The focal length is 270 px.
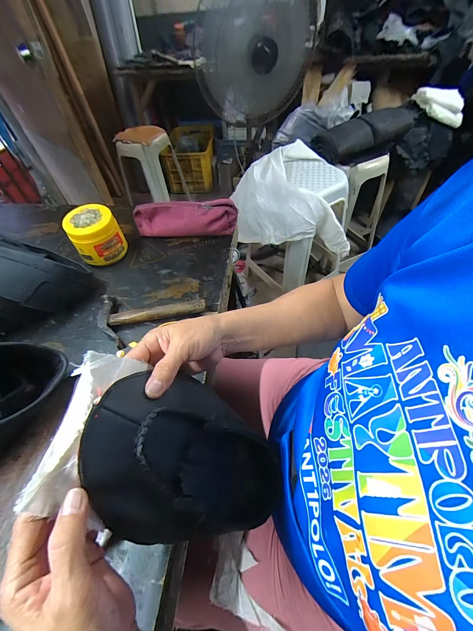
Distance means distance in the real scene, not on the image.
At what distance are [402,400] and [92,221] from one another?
569 millimetres

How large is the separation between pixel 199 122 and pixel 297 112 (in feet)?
3.561

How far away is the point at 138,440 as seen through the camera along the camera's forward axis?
219 mm

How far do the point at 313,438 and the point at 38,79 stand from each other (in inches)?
62.36

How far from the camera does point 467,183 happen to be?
18.8 cm

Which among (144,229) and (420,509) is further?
(144,229)

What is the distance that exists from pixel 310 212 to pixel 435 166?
2.998 feet

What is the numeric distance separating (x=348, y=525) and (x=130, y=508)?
17.8cm

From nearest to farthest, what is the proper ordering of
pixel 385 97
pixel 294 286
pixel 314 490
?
1. pixel 314 490
2. pixel 294 286
3. pixel 385 97

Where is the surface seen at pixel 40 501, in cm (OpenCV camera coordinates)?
(-13.7, 13.0, 18.7)

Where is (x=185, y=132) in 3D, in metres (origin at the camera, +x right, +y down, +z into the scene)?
(-0.397, -1.423, 2.082)

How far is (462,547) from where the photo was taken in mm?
143

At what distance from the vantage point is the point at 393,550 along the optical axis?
0.167m

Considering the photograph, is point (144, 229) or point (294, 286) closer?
point (144, 229)

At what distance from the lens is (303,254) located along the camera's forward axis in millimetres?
1093

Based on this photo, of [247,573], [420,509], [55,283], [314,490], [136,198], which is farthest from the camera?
[136,198]

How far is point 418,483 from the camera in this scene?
17.1 cm

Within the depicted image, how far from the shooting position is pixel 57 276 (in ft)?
1.488

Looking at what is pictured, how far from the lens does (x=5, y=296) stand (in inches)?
16.38

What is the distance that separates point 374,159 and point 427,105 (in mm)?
349

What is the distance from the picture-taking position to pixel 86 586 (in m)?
0.165

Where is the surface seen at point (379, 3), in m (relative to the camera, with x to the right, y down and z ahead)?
(0.634, -1.381, 1.185)
